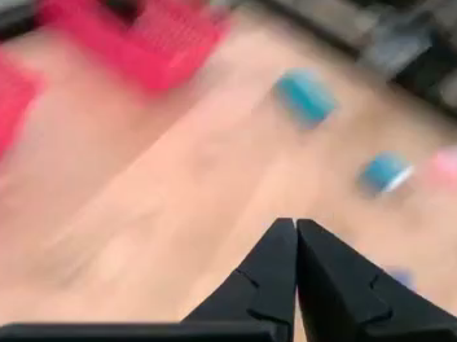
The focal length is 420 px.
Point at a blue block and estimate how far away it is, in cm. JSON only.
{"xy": [300, 91], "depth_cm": 45.8}
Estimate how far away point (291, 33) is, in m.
0.581
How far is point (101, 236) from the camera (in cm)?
27.4
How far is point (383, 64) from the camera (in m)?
0.579
